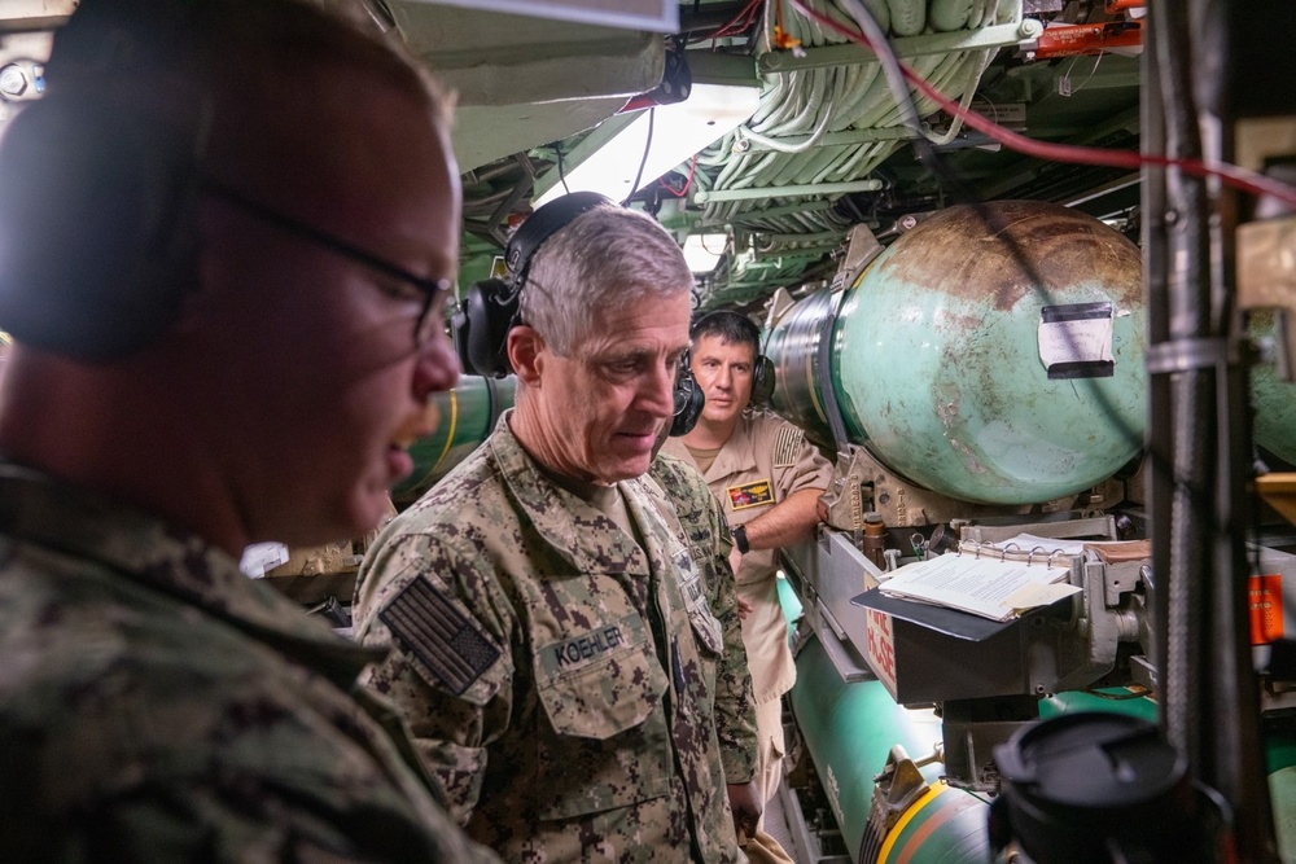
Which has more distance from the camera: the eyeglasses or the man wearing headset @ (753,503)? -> man wearing headset
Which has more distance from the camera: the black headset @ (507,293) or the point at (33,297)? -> black headset @ (507,293)
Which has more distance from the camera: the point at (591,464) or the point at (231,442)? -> point at (591,464)
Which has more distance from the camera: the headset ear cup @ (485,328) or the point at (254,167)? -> headset ear cup @ (485,328)
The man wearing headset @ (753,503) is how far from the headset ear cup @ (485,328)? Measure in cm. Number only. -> 125.8
